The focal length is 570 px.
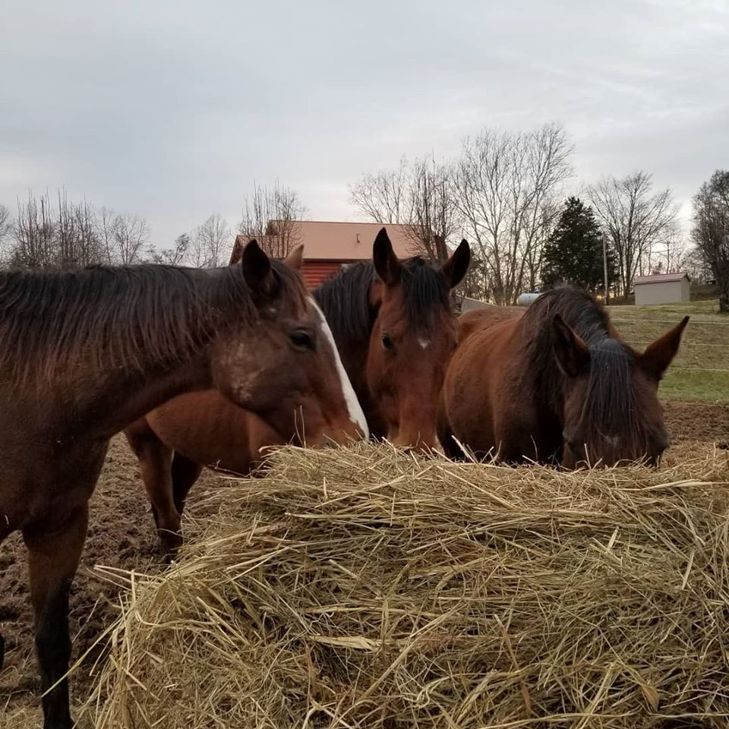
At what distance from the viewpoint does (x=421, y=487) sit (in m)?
1.72

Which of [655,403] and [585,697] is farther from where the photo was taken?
[655,403]

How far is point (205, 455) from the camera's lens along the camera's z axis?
4.16 meters

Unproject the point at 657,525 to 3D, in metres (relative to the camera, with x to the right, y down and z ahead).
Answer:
(0.83, 0.45, 1.61)

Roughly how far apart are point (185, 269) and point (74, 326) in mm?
536

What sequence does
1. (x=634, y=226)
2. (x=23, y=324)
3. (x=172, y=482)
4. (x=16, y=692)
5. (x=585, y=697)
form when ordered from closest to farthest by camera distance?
(x=585, y=697), (x=23, y=324), (x=16, y=692), (x=172, y=482), (x=634, y=226)

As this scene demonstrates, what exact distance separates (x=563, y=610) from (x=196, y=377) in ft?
5.83

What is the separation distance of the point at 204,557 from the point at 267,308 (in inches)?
47.2

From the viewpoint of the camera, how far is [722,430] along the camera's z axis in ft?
29.5

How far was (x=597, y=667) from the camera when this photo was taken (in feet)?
4.42

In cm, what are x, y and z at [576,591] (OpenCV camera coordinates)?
(53, 57, 144)

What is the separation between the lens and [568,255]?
39.5m

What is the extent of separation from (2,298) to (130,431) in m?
2.41

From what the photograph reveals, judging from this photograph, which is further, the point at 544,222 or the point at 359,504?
the point at 544,222

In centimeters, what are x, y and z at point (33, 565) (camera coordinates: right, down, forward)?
(-150, 91, 260)

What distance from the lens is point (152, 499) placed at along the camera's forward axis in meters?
4.70

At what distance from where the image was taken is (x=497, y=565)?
1496 mm

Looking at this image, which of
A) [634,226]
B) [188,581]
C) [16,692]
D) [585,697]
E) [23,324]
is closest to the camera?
[585,697]

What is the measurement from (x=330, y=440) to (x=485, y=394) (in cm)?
255

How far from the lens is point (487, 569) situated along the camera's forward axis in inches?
59.3

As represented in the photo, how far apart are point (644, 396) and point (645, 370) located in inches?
11.2

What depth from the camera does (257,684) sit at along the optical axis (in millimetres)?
1441

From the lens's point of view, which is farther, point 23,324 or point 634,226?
point 634,226
